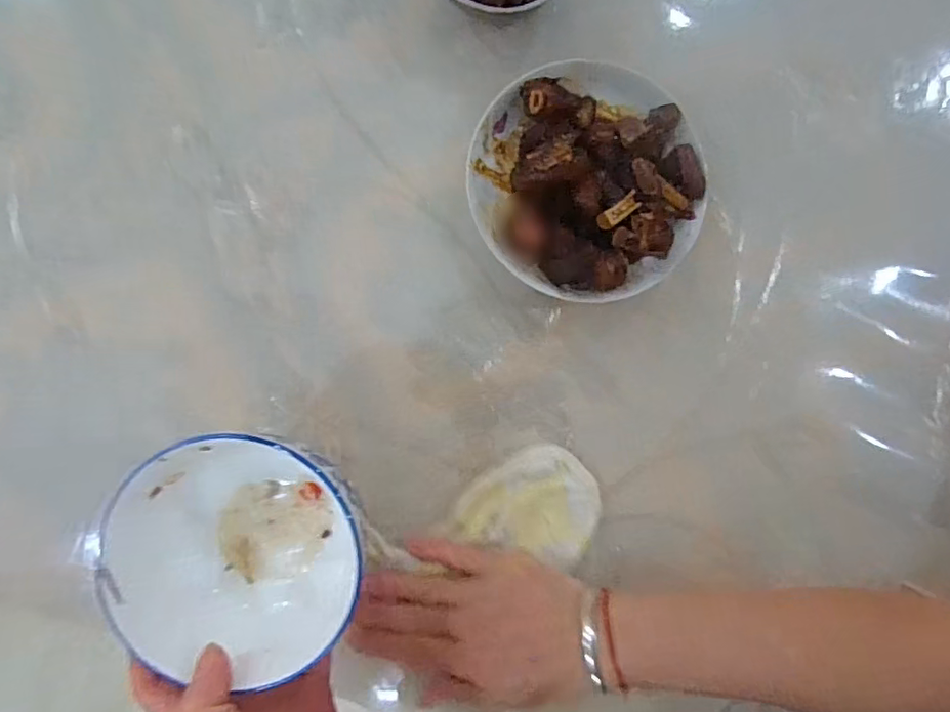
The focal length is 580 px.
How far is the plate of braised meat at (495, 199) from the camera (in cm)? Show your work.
Opposite edges: (467, 196), (709, 196)
Physical size ≈ 16.9 cm
Size in the image = 709 - 467 = 242 px
Distance = focal length × physical size / size in the image = 580 × 16.9 / 242 = 40.5 cm
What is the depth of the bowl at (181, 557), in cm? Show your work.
Opposite edges: (91, 564), (364, 564)
Physical size ≈ 14.5 cm
Size in the image = 364 - 91 = 273 px
Distance = focal length × physical size / size in the image = 580 × 14.5 / 273 = 30.8 cm
